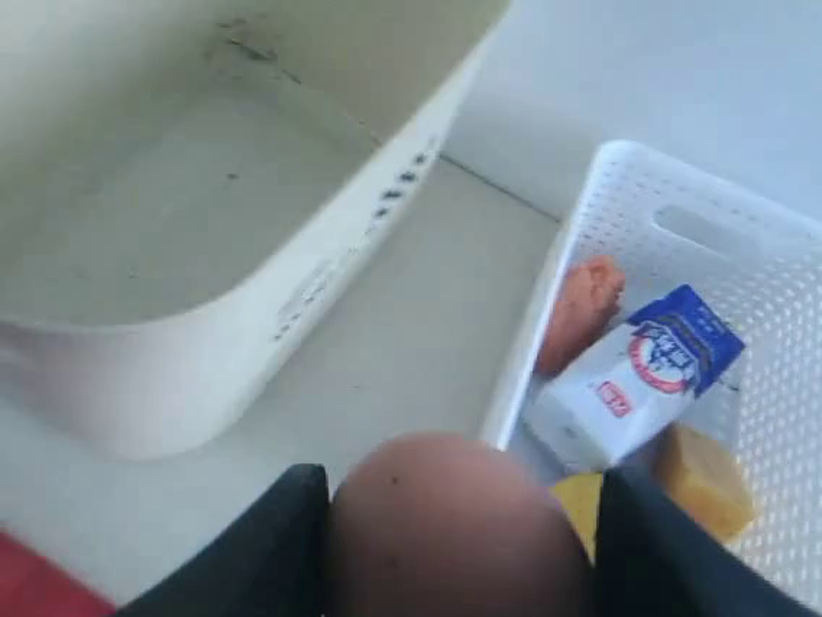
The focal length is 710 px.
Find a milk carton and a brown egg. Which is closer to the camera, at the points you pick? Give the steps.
Milk carton: pixel (638, 378), depth ≈ 32.7 cm
Brown egg: pixel (459, 580), depth ≈ 9.2 cm
Comparison: 9.2 < 32.7
Closer: brown egg
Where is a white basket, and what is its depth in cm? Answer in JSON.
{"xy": [811, 433], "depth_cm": 32.1}
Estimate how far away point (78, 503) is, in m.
0.29
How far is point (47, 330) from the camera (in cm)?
17.8
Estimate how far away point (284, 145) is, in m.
0.40
